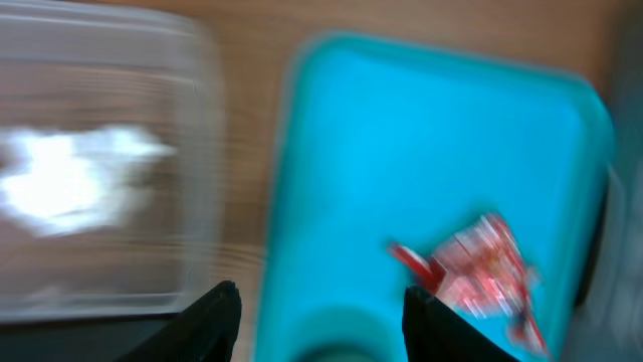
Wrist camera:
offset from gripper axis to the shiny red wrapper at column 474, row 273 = right: 14.9 cm, then down: 14.7 cm
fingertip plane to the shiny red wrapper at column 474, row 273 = 17.6 cm
